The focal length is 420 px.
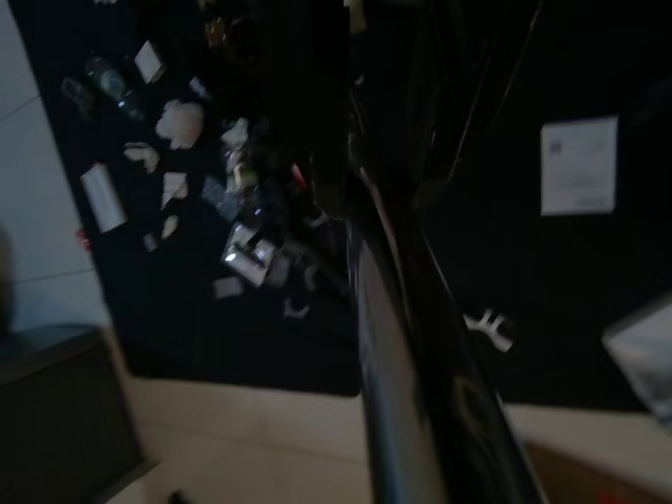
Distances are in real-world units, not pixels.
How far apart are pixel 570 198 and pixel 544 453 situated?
409 millimetres

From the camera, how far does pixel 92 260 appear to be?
1.12m

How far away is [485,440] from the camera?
0.227ft

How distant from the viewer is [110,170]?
97.8cm

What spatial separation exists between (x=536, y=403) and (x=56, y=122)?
1227mm

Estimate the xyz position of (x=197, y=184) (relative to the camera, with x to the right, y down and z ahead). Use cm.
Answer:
(-28.7, -15.0, 86.1)

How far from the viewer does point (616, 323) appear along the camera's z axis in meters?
0.58

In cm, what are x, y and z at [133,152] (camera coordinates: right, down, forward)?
(-44.2, -22.7, 90.4)

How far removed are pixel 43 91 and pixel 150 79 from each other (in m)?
0.41

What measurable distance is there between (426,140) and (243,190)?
743 millimetres

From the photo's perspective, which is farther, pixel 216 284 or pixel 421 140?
pixel 216 284

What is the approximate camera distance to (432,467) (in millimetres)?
68

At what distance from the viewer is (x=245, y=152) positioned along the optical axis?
0.76 m

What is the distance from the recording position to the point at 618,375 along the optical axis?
0.60m

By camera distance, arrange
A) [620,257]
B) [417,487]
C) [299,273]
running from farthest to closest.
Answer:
[299,273]
[620,257]
[417,487]

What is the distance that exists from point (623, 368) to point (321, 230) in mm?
511

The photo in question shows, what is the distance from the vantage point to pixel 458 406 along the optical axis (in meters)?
0.07

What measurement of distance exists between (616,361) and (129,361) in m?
1.16

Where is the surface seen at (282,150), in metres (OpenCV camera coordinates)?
(-0.093, -0.185, 0.725)

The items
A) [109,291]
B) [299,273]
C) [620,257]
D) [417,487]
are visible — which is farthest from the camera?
[109,291]

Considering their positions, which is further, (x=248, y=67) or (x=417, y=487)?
(x=248, y=67)

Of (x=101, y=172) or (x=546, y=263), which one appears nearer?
(x=546, y=263)

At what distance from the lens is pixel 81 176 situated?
3.389 feet
